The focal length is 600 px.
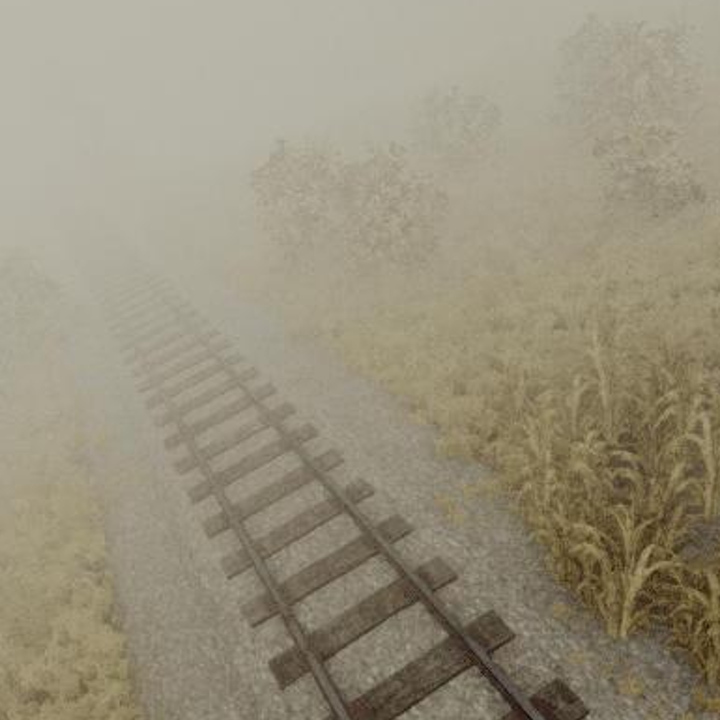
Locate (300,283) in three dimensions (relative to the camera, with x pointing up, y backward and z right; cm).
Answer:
(211, -1788, -180)

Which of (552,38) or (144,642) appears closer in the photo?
(144,642)

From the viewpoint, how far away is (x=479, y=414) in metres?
10.3

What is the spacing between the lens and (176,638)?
752cm

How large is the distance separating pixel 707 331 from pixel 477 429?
4333 millimetres

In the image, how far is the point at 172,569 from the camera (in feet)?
28.6

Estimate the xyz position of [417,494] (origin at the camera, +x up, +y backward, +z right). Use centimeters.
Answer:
(-200, -866, 83)

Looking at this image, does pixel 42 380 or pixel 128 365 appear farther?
pixel 42 380

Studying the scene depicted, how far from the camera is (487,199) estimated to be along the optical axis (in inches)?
743

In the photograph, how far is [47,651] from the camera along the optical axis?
309 inches

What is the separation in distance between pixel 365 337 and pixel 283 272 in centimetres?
637

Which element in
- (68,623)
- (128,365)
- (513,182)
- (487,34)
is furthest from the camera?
(487,34)

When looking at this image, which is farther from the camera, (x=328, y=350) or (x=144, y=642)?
(x=328, y=350)

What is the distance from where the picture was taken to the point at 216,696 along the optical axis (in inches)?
260

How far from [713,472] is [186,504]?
7681 mm

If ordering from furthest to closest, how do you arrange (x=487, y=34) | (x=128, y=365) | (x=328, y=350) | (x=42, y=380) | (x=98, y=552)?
(x=487, y=34) → (x=42, y=380) → (x=128, y=365) → (x=328, y=350) → (x=98, y=552)

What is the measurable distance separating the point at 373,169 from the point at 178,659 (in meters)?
14.8

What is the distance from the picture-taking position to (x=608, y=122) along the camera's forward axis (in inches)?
785

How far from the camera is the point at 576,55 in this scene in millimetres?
21968

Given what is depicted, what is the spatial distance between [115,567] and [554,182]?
1561cm
